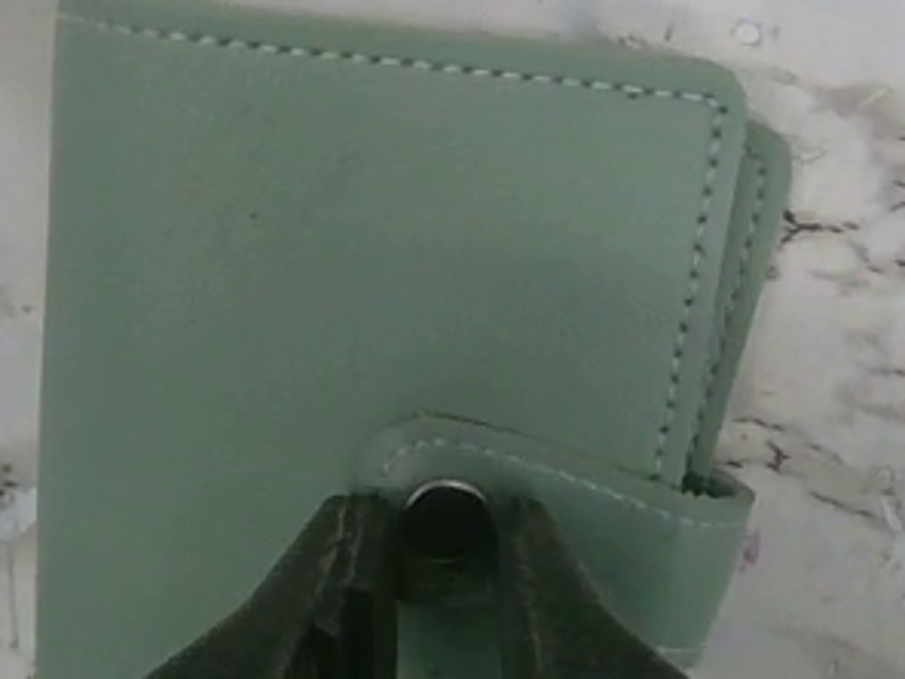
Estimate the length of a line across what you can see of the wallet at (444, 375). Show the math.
True size ~ 8.1 cm
Endpoints: (44, 359), (728, 387)
Apparent size = sqrt((728 - 44)**2 + (387 - 359)**2) = 685 px
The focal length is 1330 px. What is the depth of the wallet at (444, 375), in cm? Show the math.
Depth = focal length * true size / apparent size = 1330 * 8.1 / 685 = 15.7 cm
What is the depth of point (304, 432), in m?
0.157
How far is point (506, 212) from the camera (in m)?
0.145
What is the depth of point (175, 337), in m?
0.155
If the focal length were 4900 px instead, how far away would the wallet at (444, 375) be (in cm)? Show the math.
Depth = focal length * true size / apparent size = 4900 * 8.1 / 685 = 57.9 cm
